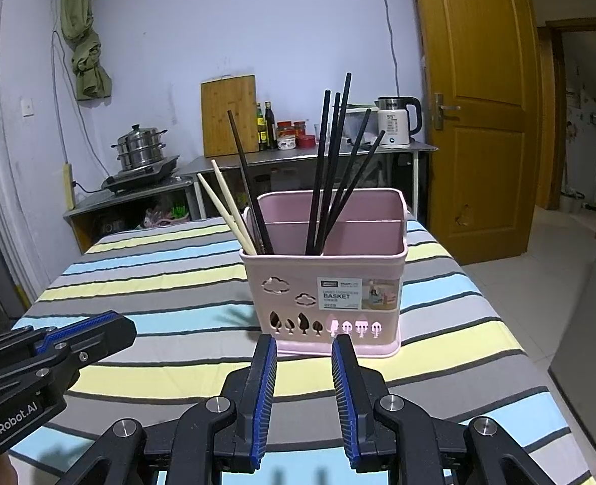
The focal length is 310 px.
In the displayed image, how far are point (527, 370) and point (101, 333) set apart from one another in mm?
345

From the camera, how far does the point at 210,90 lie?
1529mm

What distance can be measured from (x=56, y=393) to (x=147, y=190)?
1331 mm

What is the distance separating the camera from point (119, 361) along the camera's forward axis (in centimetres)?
30.3

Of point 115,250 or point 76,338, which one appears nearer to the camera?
point 76,338

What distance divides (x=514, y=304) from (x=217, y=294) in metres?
1.547

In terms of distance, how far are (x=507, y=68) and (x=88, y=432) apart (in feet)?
6.702

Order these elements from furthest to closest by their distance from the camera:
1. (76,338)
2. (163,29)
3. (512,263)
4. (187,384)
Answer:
(512,263)
(163,29)
(187,384)
(76,338)

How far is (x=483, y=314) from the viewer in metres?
0.299

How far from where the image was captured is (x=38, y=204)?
1.048 metres

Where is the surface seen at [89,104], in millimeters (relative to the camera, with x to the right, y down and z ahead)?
(-1275, -876, 1451)

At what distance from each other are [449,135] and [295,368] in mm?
1483

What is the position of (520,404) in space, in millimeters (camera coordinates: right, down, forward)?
(194, 136, 190)

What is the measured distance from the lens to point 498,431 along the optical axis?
0.057 m

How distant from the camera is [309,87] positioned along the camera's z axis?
158.0 centimetres

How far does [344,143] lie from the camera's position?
4.976ft

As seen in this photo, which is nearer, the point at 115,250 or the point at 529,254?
the point at 115,250

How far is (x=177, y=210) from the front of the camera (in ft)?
4.452

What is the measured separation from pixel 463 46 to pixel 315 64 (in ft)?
2.665

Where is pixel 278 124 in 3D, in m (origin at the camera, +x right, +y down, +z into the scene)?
(-0.110, -0.654, 1.626)

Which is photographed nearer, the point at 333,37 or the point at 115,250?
the point at 115,250

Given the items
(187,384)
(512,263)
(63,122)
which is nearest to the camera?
(187,384)

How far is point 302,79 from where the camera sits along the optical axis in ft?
5.118
